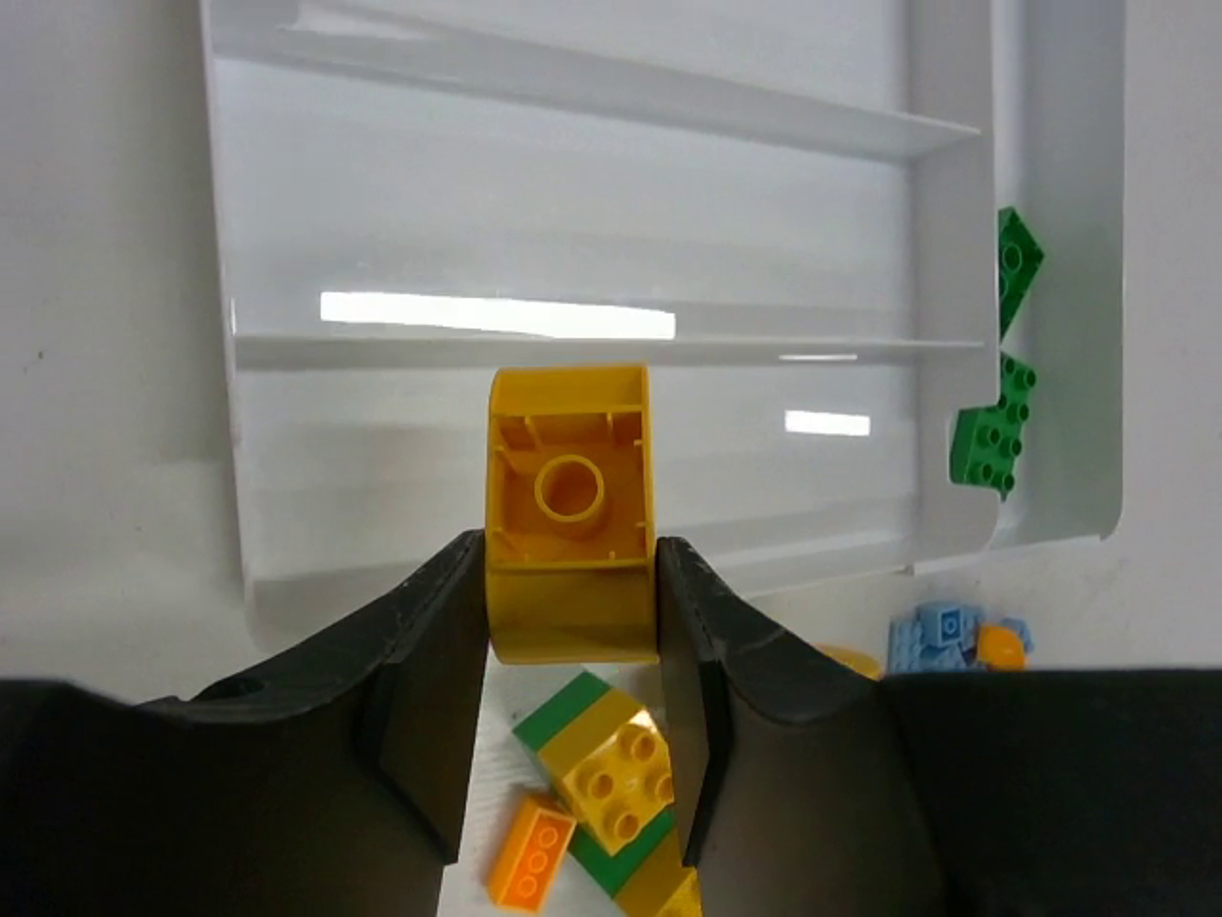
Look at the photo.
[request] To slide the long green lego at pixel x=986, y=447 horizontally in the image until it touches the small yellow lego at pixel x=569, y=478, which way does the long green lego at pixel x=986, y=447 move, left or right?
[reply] left
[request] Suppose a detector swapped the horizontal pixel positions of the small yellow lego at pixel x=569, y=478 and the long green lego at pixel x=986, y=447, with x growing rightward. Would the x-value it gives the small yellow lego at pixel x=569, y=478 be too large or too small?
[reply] too large
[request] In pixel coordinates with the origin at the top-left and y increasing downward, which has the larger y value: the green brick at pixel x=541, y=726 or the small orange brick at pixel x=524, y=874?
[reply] the small orange brick
